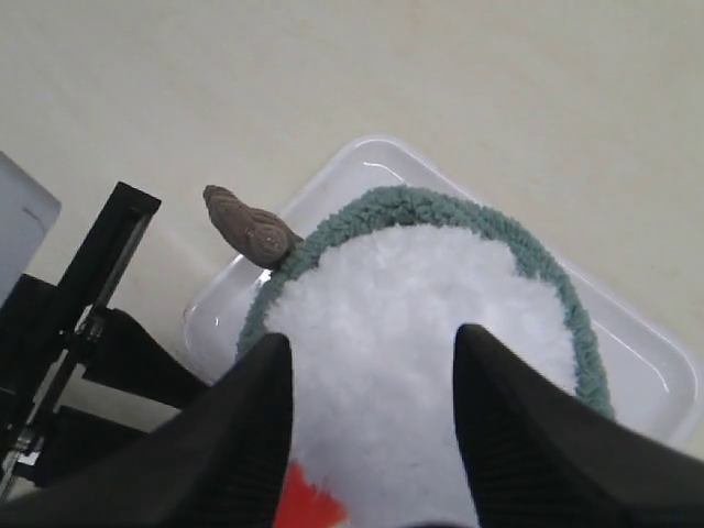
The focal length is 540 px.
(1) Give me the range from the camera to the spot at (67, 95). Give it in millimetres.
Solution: around 425 mm
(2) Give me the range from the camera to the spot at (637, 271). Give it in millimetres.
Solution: around 350 mm
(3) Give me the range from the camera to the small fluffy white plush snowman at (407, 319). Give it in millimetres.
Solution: around 160 mm
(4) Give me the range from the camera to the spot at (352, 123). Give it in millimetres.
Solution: around 402 mm
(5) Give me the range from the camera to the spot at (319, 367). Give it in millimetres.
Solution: around 160 mm
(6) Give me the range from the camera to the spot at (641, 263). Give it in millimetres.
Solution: around 352 mm
